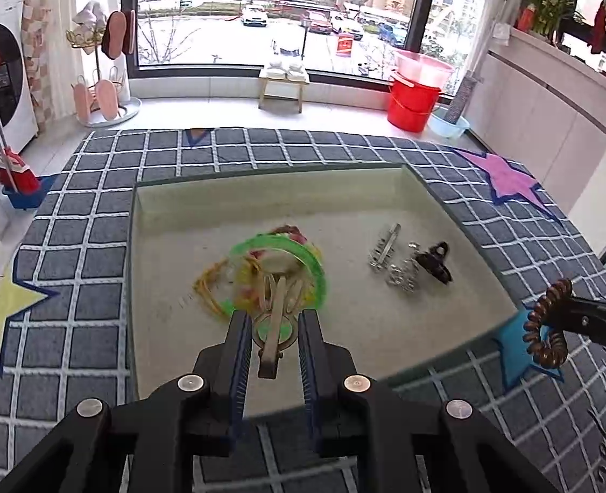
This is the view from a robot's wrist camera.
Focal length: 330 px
Q1. Find the distance between the red bucket at (415,98) and the camera. Answer in inches.
A1. 67.8

Q2. Find the distance between the beige tray at (272,195) and the camera. Answer in inches.
A2. 12.4

Q3. Find the distance between the beige hair clip at (275,340) and the camera. Answer in inches.
A3. 5.0

Q4. Find the distance between pixel (256,26) and the camera. Answer in inches.
A4. 64.1

Q5. Find the distance between pixel (151,381) and the camera. Answer in inches.
A5. 6.9

